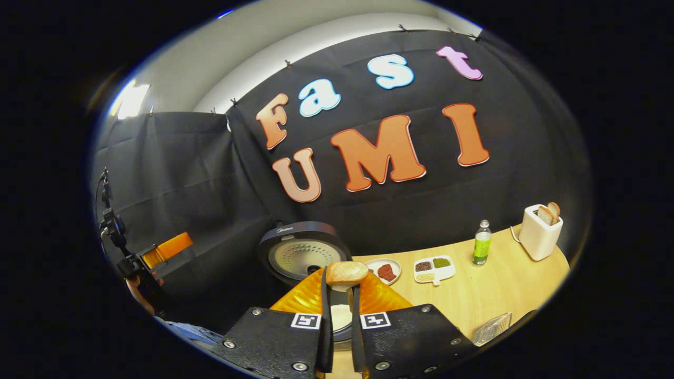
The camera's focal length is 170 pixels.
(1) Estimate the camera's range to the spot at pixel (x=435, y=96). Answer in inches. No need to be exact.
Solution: 21 inches
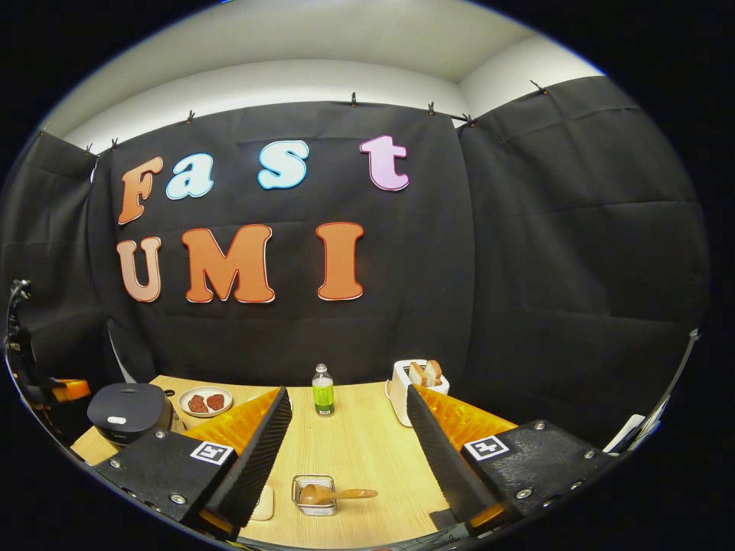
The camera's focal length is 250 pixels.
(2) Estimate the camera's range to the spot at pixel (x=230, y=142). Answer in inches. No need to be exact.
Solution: 29 inches
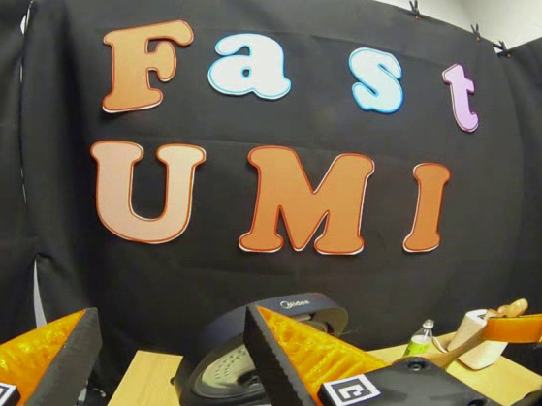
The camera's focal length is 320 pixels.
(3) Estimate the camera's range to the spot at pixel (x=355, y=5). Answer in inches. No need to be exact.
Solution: 34 inches
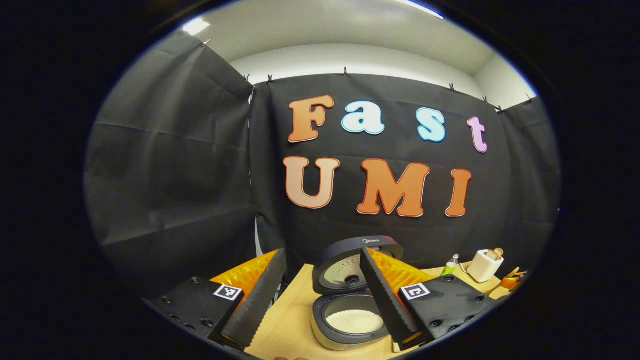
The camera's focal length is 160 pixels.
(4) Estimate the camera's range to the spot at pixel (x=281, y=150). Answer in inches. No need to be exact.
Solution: 37 inches
